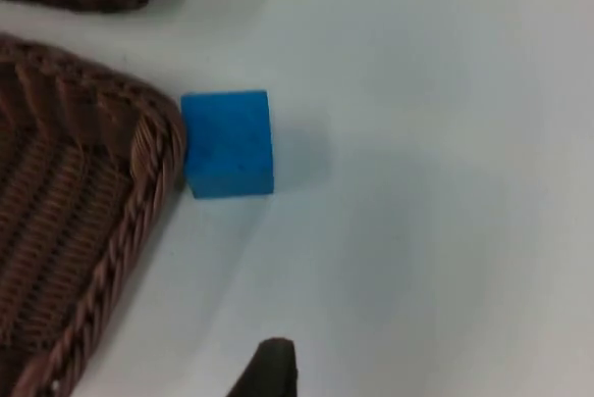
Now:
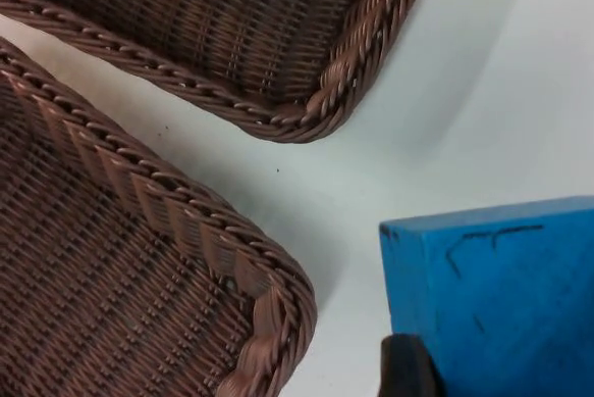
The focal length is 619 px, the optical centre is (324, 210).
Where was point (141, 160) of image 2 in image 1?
out of view
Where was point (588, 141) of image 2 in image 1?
out of view
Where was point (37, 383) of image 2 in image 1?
out of view
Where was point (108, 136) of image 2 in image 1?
out of view
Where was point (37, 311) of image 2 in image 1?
out of view
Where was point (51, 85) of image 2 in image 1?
out of view
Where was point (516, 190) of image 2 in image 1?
[334, 29]
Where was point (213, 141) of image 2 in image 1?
[55, 42]
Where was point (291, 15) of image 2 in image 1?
out of view
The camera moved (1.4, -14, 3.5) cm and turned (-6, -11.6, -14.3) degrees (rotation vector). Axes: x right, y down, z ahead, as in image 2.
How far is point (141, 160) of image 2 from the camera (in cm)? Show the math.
In image 1: out of view, so can't triangulate
Depth by eye ≈ 31.9 cm
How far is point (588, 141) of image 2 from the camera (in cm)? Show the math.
In image 1: out of view, so can't triangulate
Depth by eye ≈ 37.0 cm
